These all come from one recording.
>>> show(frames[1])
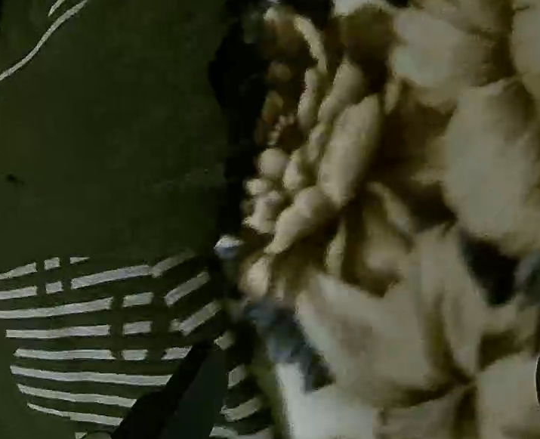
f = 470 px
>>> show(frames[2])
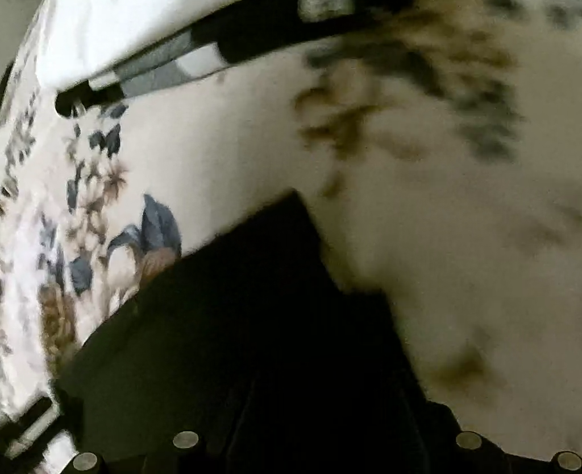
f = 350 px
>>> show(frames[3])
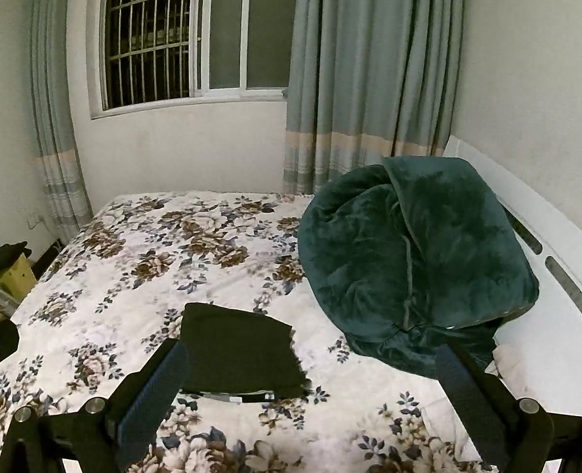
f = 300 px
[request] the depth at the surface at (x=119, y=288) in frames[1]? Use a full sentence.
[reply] Relative to the camera, the surface at (x=119, y=288) in frames[1] sits at a depth of 33.3cm.
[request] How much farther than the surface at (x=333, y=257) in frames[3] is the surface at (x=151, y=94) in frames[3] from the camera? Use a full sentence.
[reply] The surface at (x=151, y=94) in frames[3] sits deeper in the scene than the surface at (x=333, y=257) in frames[3], by 72.4cm.
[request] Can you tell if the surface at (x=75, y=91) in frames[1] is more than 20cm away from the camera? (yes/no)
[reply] Yes.
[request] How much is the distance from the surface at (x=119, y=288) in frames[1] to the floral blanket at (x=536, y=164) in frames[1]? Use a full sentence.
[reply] The real-world distance between the surface at (x=119, y=288) in frames[1] and the floral blanket at (x=536, y=164) in frames[1] is approximately 28.6cm.
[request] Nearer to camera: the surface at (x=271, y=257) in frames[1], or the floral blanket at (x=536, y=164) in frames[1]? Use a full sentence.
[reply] Between the surface at (x=271, y=257) in frames[1] and the floral blanket at (x=536, y=164) in frames[1], the one that comes first in depth is the floral blanket at (x=536, y=164) in frames[1].
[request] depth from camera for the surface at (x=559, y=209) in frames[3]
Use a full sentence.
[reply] The surface at (x=559, y=209) in frames[3] lies at roughly 72.1cm from the camera.
